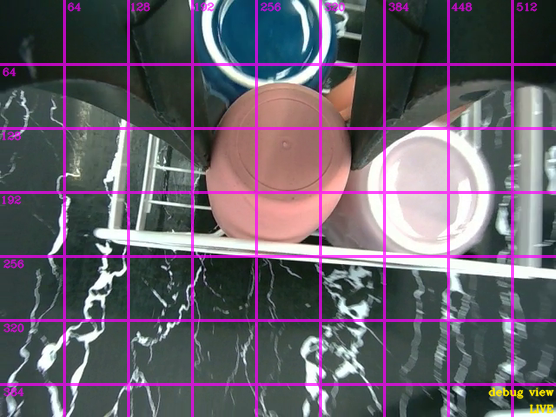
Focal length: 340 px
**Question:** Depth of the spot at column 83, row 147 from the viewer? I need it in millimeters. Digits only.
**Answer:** 288

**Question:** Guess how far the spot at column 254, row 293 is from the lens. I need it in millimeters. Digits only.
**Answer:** 296

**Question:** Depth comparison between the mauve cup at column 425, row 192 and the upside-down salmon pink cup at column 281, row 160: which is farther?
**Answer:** mauve cup

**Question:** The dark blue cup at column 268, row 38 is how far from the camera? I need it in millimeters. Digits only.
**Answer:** 185

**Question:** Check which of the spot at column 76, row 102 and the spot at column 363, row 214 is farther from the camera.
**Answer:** spot at column 76, row 102

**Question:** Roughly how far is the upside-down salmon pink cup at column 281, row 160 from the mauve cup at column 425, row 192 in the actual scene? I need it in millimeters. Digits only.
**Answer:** 100

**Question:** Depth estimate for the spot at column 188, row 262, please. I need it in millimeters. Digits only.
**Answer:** 291

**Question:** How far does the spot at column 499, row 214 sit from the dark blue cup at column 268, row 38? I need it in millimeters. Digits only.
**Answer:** 290

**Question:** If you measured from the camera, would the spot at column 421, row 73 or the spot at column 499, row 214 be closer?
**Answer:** spot at column 421, row 73

